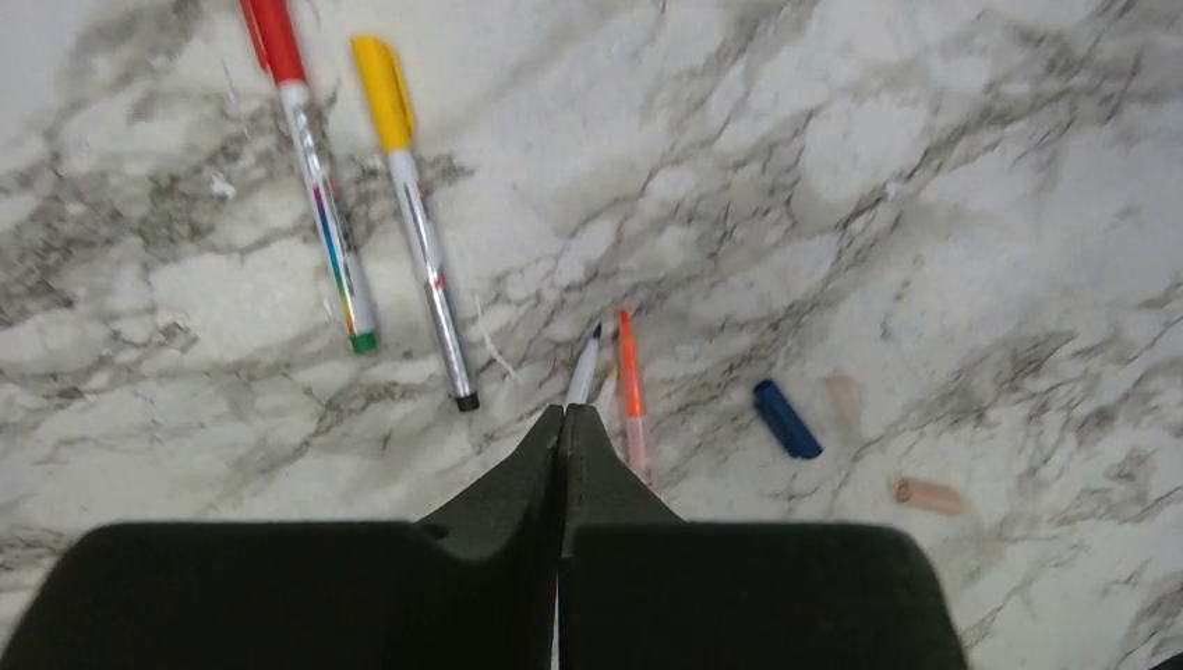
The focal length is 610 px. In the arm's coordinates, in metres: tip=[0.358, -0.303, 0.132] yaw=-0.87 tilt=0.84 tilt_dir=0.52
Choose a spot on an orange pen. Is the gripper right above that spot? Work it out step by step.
Orange pen: pixel (629, 370)
Spot straight below the gripper: (525, 372)
Error right in the picture ≈ 0.043 m
Error up in the picture ≈ 0.000 m
Picture right, in the arm's axes = (cos(yaw), sin(yaw)) = (cos(-0.87), sin(-0.87)) = (0.645, -0.764)
Picture up, in the arm's axes = (-sin(yaw), cos(yaw)) = (0.764, 0.645)
Move = error right × picture right + error up × picture up = 0.043 × (0.645, -0.764) + 0.000 × (0.764, 0.645) = (0.028, -0.033) m
Goal = tip + move = (0.358, -0.303) + (0.028, -0.033) = (0.386, -0.336) m
Distance to move = √(0.028² + (-0.033)²) = 0.043 m
Lined up (within 0.02 m)? 0.043 ≥ 0.02, so no
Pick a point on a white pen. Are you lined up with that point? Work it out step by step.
White pen: pixel (585, 366)
Spot straight below the gripper: (525, 372)
Error right in the picture ≈ 0.025 m
Error up in the picture ≈ 0.003 m
Picture right, in the arm's axes = (cos(yaw), sin(yaw)) = (cos(-0.87), sin(-0.87)) = (0.645, -0.764)
Picture up, in the arm's axes = (-sin(yaw), cos(yaw)) = (0.764, 0.645)
Move = error right × picture right + error up × picture up = 0.025 × (0.645, -0.764) + 0.003 × (0.764, 0.645) = (0.018, -0.017) m
Goal = tip + move = (0.358, -0.303) + (0.018, -0.017) = (0.376, -0.320) m
Distance to move = √(0.018² + (-0.017)²) = 0.025 m
Lined up (within 0.02 m)? 0.025 ≥ 0.02, so no
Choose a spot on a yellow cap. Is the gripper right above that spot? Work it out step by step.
Yellow cap: pixel (375, 56)
Spot straight below the gripper: (525, 372)
Error right in the picture ≈ -0.055 m
Error up in the picture ≈ 0.118 m
Picture right, in the arm's axes = (cos(yaw), sin(yaw)) = (cos(-0.87), sin(-0.87)) = (0.645, -0.764)
Picture up, in the arm's axes = (-sin(yaw), cos(yaw)) = (0.764, 0.645)
Move = error right × picture right + error up × picture up = -0.055 × (0.645, -0.764) + 0.118 × (0.764, 0.645) = (0.055, 0.118) m
Goal = tip + move = (0.358, -0.303) + (0.055, 0.118) = (0.413, -0.185) m
Distance to move = √(0.055² + 0.118²) = 0.130 m
Lined up (within 0.02 m)? 0.130 ≥ 0.02, so no
